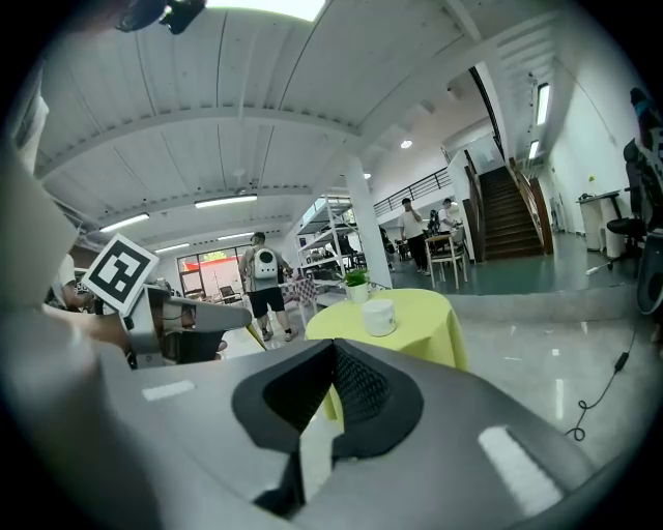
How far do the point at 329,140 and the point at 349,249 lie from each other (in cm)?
177.1

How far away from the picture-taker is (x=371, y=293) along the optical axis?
901 mm

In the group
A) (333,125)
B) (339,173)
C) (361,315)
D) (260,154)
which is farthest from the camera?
(339,173)

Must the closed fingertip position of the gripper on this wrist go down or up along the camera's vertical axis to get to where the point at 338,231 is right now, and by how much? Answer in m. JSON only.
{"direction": "up", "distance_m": 0.515}

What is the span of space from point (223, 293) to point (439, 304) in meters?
6.300

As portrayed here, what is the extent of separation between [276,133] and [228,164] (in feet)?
3.161

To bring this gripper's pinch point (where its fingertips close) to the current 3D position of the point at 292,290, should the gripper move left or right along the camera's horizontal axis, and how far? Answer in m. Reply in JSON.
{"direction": "left", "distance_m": 0.586}

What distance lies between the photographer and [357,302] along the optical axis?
0.790 m

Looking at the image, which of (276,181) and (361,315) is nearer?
(361,315)

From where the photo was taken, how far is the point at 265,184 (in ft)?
9.563

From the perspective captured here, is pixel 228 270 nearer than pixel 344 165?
No

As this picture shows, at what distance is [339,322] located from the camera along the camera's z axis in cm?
60.5

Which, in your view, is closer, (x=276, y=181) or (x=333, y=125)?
(x=333, y=125)

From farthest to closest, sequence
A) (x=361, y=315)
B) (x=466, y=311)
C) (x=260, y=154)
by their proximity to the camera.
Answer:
(x=260, y=154) > (x=466, y=311) > (x=361, y=315)

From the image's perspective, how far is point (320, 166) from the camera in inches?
109.74

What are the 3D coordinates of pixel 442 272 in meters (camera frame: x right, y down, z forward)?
(1.534, 0.146, 1.941)

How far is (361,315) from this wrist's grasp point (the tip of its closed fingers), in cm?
56.0

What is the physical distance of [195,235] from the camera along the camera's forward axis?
12.608 ft

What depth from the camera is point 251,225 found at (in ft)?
15.001

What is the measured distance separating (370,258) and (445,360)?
196.3 cm

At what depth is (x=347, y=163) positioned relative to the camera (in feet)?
7.454

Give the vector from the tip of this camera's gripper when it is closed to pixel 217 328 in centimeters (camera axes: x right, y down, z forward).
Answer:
(-11.6, 1.7, 2.9)

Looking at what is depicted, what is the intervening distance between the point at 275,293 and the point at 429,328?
6.249ft

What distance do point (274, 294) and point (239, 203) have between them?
280.8 cm

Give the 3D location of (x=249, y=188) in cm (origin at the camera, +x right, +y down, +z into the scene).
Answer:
(-176.4, -153.5, 285.6)

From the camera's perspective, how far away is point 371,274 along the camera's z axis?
2318mm

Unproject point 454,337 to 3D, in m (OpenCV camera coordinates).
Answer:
(0.429, 0.270, 0.444)
